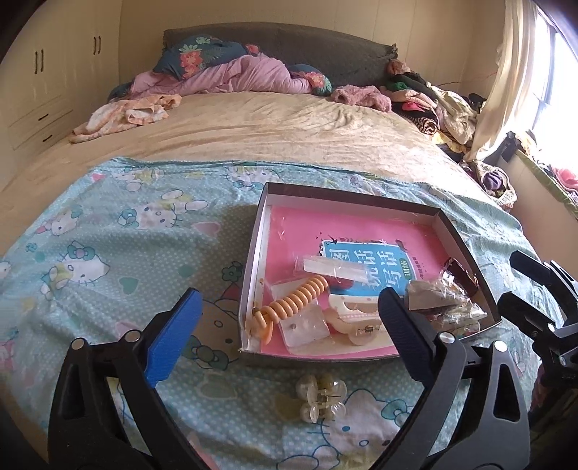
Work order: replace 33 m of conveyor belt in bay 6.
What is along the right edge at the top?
A window with a curtain
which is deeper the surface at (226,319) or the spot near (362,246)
the spot near (362,246)
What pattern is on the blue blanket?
White cartoon characters
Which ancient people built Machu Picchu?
The Inca built Machu Picchu.
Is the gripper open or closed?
The gripper is open.
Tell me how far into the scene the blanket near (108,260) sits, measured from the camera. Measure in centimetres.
roughly 20.9 centimeters
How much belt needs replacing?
The order calls for 33 m of conveyor belt.
